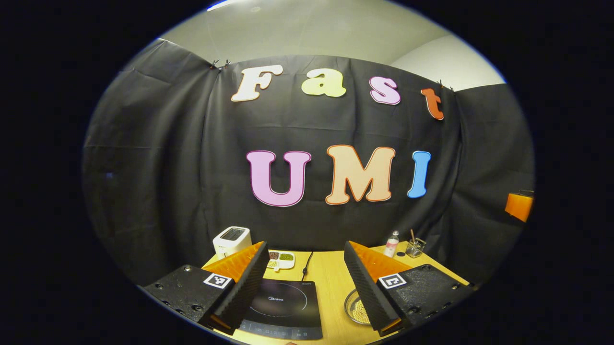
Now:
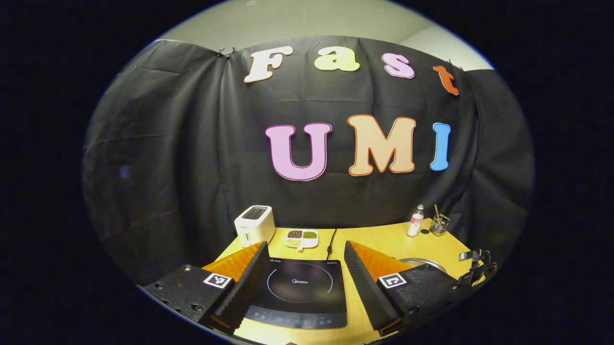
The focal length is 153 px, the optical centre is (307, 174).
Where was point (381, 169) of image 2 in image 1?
[357, 199]
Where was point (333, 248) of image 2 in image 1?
[308, 270]
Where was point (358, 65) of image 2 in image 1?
[344, 90]
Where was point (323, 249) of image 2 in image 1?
[299, 270]
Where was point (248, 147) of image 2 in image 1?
[229, 169]
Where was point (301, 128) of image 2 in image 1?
[282, 155]
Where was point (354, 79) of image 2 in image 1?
[339, 106]
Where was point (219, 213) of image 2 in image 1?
[198, 230]
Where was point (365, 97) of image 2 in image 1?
[347, 126]
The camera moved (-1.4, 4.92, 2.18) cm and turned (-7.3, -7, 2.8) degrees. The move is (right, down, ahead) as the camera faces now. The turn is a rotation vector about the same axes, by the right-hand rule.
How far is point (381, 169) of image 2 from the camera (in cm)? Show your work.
Match in image 1: (357, 199)
Lens distortion: small
Corrected for the turn = (357, 199) rotated by (7.3, 7, -2.8) degrees = (379, 177)
Disparity in y = 177 − 169 = 8 px, too small to triangulate
Estimated depth ≈ 64.1 cm
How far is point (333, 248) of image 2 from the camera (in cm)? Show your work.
Match in image 1: (308, 270)
Lens distortion: too large to triangulate
Estimated depth ≈ 59.1 cm
